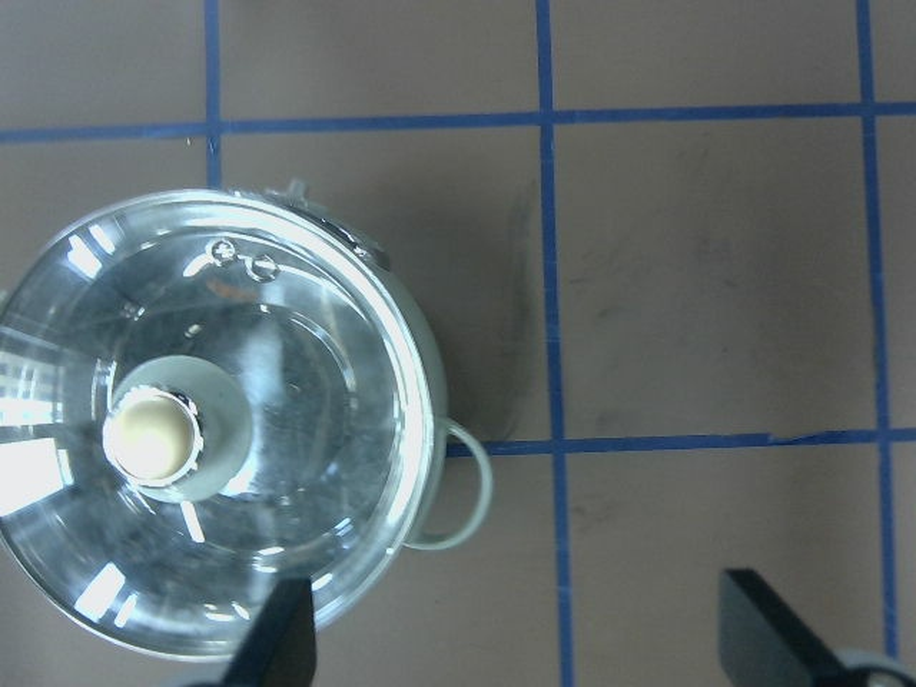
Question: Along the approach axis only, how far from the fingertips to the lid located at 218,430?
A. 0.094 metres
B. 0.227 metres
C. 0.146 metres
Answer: C

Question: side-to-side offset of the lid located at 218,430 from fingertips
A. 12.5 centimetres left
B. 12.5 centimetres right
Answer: A

